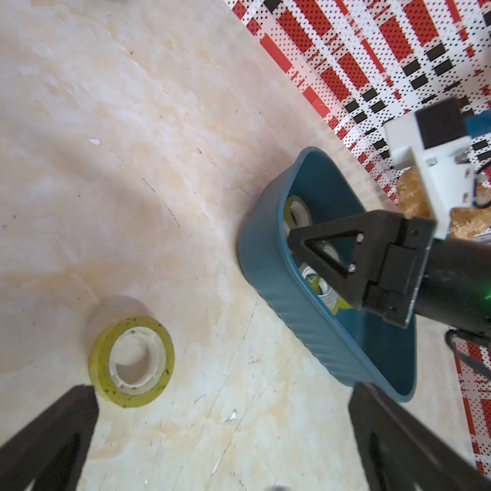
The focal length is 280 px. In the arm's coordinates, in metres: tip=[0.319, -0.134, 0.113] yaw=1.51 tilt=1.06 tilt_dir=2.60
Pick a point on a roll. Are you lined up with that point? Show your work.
Roll: pixel (132, 361)
Going straight down, the gripper lands at: (123, 389)
Offset right in the picture ≈ 0.010 m
Offset up in the picture ≈ 0.015 m
Picture right, in the arm's axes = (cos(yaw), sin(yaw)) = (cos(1.51), sin(1.51)) = (0.061, 0.998)
Picture up, in the arm's axes = (-sin(yaw), cos(yaw)) = (-0.998, 0.061)
Move = offset right × picture right + offset up × picture up = 0.010 × (0.061, 0.998) + 0.015 × (-0.998, 0.061) = (-0.014, 0.011) m
Target = tip + move = (0.319, -0.134) + (-0.014, 0.011) = (0.305, -0.123) m
Length of the move = √((-0.014)² + 0.011²) = 0.018 m
Lined up (within 0.02 m)? 0.018 < 0.02, so yes
